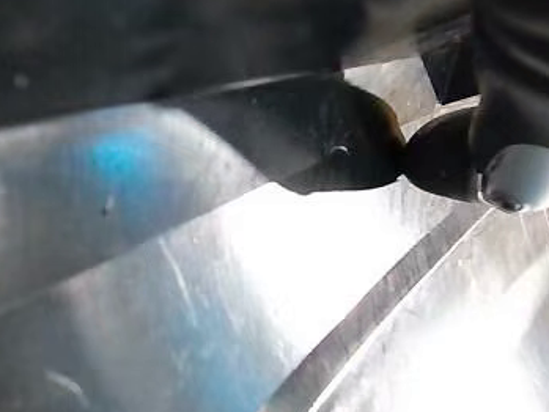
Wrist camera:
How long would a straight line from the surface at [302, 16] to the surface at [198, 271] be?
1. 52 millimetres
2. 29 millimetres
3. 16 millimetres

1.

Quick one: depth of the surface at [126, 115]?
1. 78 millimetres
2. 232 millimetres
3. 46 millimetres
4. 135 millimetres

1.

So how far away from us is the surface at [148, 323] in this picture?
1. 8 millimetres
2. 17 millimetres
3. 35 millimetres
4. 75 millimetres

4.

Range to the surface at [70, 216]?
1. 72 millimetres
2. 50 millimetres
3. 102 millimetres

1.

Depth of the surface at [302, 16] from the viewer?
1. 177 millimetres
2. 90 millimetres

2.

From the camera, how far is the surface at [159, 24]?
1. 15 millimetres
2. 73 millimetres
3. 33 millimetres
4. 158 millimetres

2.

So how far is the surface at [126, 115] from the surface at [276, 184]?
1. 31 millimetres
2. 45 millimetres

1.

How far are the surface at [70, 216] and the surface at [148, 323] from each other?

21 millimetres

